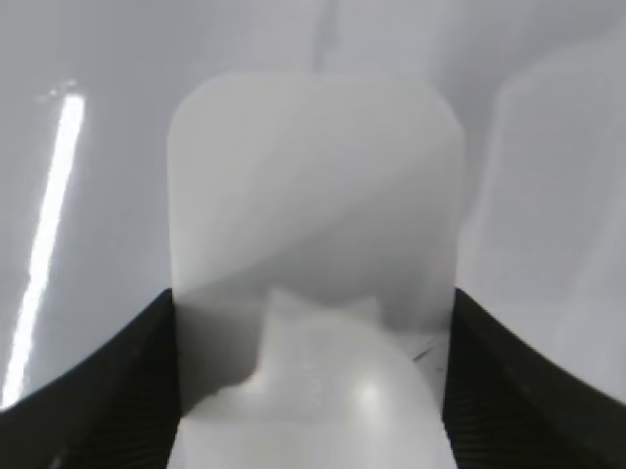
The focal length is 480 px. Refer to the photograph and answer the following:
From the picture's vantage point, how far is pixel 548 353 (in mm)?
212

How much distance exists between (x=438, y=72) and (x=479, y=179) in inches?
1.84

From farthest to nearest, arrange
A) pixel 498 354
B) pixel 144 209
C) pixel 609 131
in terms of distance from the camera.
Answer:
pixel 144 209 > pixel 609 131 > pixel 498 354

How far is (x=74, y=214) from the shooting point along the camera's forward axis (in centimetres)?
22.0

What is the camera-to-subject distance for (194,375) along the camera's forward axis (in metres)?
0.106

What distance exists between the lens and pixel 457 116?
0.196 meters

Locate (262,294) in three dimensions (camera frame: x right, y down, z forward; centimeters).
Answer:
(-1.1, 1.6, 9.8)

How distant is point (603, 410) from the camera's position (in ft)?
0.226

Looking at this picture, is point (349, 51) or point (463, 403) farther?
point (349, 51)

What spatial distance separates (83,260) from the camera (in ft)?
0.736

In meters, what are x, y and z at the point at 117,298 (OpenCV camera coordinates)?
(-0.093, 0.038, 0.227)

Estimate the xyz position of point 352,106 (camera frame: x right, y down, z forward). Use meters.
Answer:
(0.007, -0.021, 0.090)

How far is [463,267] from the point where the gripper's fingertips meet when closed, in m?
0.108

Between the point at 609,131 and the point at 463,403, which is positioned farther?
the point at 609,131

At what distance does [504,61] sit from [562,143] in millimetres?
41

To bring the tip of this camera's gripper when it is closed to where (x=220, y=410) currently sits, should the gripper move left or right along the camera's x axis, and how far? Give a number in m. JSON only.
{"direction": "left", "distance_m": 0.020}

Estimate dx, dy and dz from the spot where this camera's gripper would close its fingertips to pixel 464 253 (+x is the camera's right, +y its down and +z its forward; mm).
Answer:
(65, -10, 85)

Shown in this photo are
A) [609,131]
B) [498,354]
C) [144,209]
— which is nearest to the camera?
[498,354]

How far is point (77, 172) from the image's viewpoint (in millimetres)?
216

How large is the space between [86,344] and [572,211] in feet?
0.747

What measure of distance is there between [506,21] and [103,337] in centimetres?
22.5

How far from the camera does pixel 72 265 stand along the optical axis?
22.5 cm

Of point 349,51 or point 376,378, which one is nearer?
point 376,378

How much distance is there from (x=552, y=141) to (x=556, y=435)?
0.517 ft

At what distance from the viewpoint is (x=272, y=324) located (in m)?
0.100

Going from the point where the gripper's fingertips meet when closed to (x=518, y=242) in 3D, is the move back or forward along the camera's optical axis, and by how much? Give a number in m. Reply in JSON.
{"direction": "forward", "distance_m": 0.083}

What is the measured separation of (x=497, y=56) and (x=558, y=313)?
0.365ft
